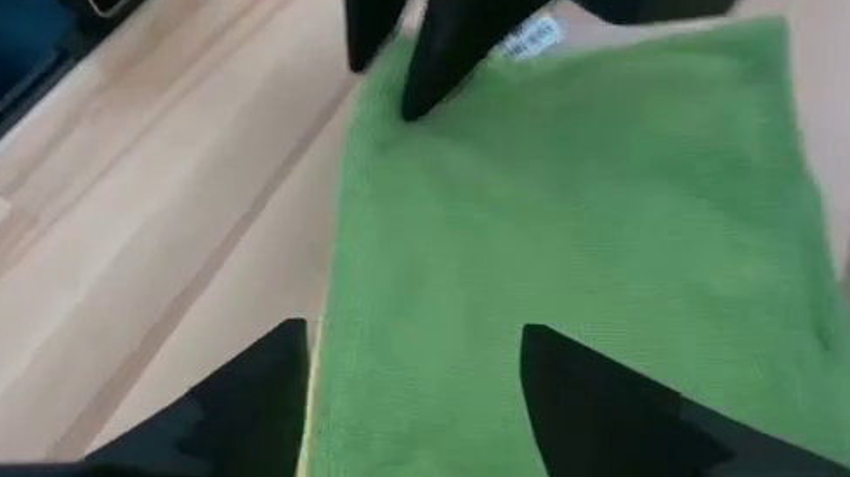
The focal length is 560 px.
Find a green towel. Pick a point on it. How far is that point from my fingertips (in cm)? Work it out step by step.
Where the fingertips would meet: at (419, 344), depth ≈ 10.9 cm
Green towel: at (590, 231), depth ≈ 22.3 cm
Forward = object depth - fingertip depth = 22.3 - 10.9 = 11.4 cm
Right of the fingertips ≈ 7.9 cm
Down from the fingertips ≈ -2.5 cm
Distance = sqrt(forward^2 + right^2 + down^2) = sqrt(11.4^2 + 7.9^2 + (-2.5)^2) = 14.1 cm
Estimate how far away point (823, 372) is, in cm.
19.3
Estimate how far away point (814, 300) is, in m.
0.20
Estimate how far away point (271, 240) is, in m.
0.24
